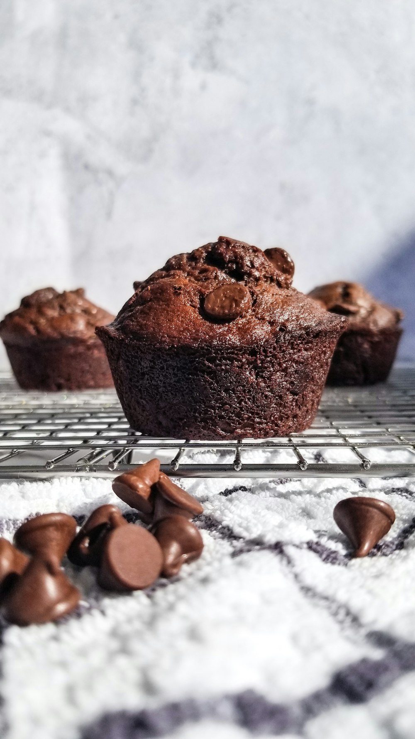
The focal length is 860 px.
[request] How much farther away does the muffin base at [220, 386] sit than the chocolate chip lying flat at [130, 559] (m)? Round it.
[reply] 0.08 m
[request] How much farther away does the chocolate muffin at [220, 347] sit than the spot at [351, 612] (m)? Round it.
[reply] 0.08 m
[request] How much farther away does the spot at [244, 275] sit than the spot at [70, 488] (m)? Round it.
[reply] 0.05 m
